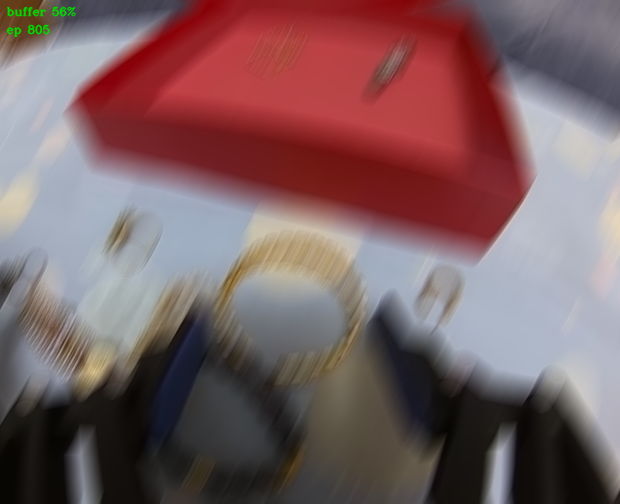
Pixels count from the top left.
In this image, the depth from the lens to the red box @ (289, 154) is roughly 13.4 cm.
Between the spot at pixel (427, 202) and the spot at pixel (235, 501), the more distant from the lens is the spot at pixel (427, 202).
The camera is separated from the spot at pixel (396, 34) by 27.0 cm.
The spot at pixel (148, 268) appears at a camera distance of 14.3 cm.
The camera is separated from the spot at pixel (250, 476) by 10.0 cm.
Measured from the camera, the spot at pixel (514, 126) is 13.1 cm away.
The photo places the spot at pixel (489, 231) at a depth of 13.7 cm.
